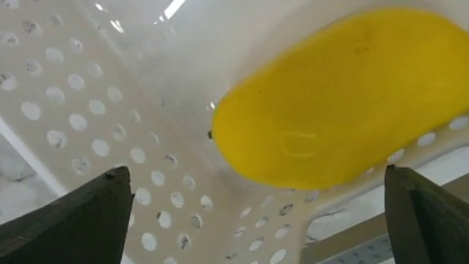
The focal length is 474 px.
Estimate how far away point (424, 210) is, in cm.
11.1
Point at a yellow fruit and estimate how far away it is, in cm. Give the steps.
Location: (353, 95)
Edge pixels: (236, 170), (461, 29)
Size in pixels = √((461 - 236)² + (170 - 29)²) = 266 px
Real size ≈ 11.3 cm
Distance from the camera = focal length × real size / size in pixels = 474 × 11.3 / 266 = 20.1 cm
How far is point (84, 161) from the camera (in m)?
0.202
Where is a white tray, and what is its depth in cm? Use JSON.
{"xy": [71, 104], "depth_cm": 21.0}
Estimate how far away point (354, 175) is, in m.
0.199
